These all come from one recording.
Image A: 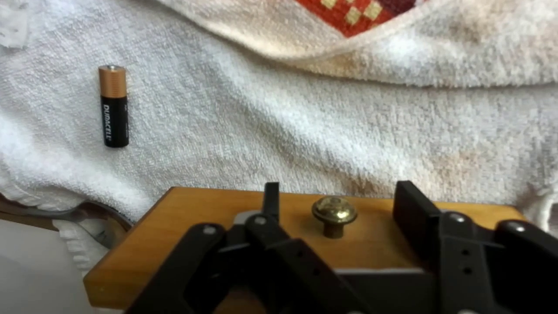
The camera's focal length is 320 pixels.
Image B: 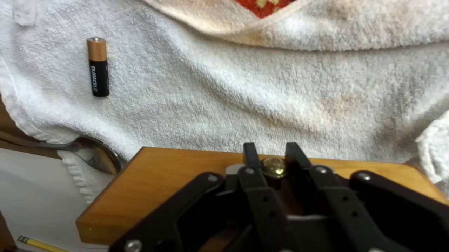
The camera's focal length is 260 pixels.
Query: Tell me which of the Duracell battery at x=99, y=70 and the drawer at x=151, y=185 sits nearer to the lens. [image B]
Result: drawer
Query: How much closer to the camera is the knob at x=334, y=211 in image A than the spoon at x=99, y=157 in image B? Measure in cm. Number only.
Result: 11.4
